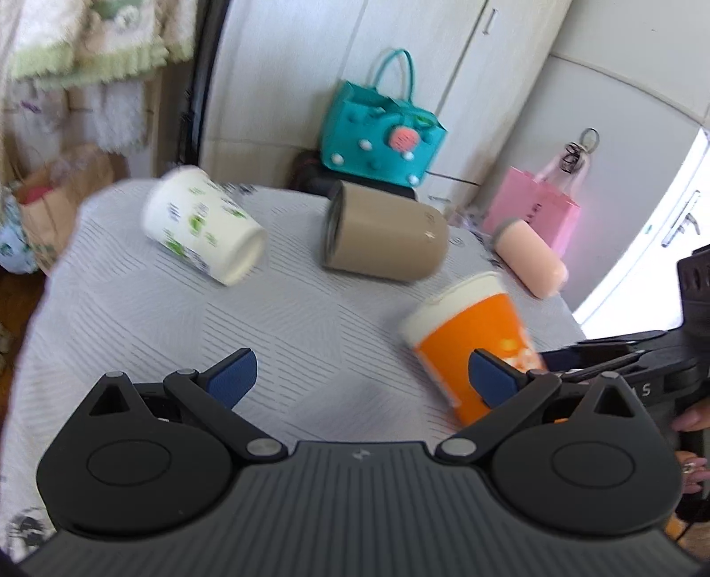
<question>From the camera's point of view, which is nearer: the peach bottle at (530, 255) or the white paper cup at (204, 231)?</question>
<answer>The white paper cup</answer>
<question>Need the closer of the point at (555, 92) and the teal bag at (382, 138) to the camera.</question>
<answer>The teal bag at (382, 138)</answer>
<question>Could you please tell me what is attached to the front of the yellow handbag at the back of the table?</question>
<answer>The handbag is teal, not yellow; it has pompoms on it.</answer>
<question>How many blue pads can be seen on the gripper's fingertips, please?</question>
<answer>Two</answer>
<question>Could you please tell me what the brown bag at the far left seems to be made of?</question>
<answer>Paper</answer>
